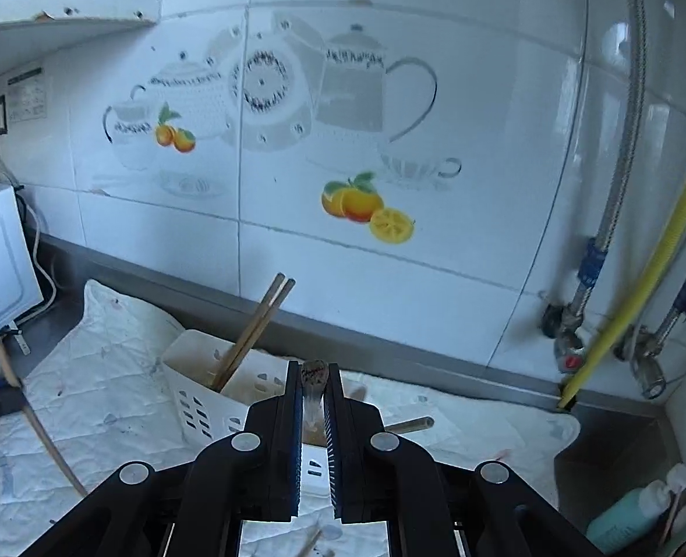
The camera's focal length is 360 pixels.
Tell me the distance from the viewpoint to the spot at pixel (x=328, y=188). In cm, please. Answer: 36.2 centimetres.
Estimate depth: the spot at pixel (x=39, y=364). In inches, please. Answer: 16.4 inches.
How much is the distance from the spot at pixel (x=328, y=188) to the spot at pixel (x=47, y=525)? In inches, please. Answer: 19.6 inches.
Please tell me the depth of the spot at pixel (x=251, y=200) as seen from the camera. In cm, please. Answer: 39.2 centimetres.
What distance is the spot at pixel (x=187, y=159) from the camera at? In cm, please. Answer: 38.6 centimetres.
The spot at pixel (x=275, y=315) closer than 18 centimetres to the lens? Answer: No.
